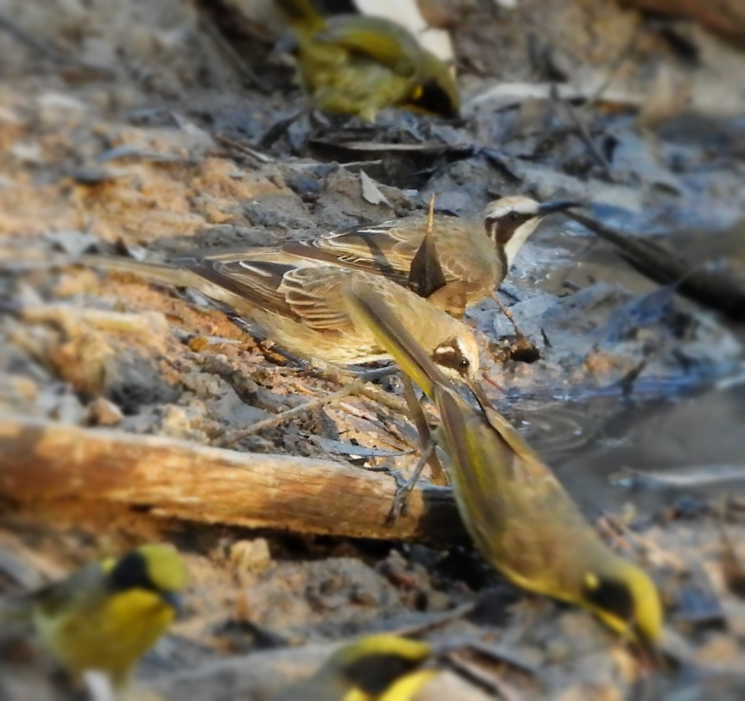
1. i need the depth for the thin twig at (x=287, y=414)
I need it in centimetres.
48.9 cm.
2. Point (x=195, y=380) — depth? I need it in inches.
18.3 in.
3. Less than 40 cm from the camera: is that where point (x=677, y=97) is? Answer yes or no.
No.
